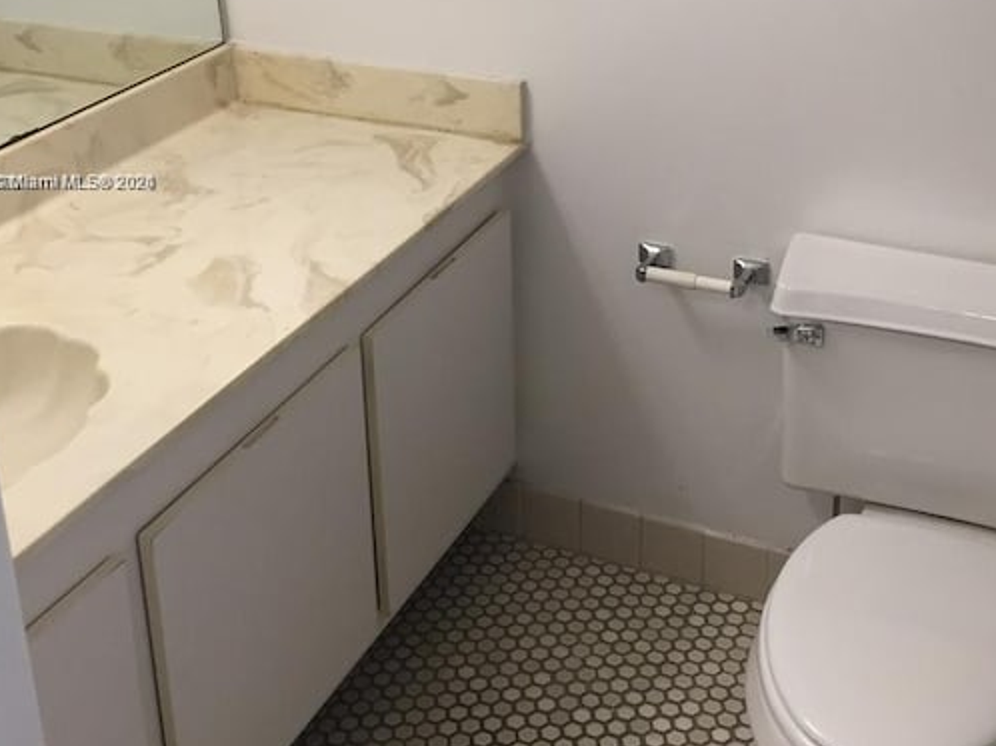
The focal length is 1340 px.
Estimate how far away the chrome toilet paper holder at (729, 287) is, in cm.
208.4
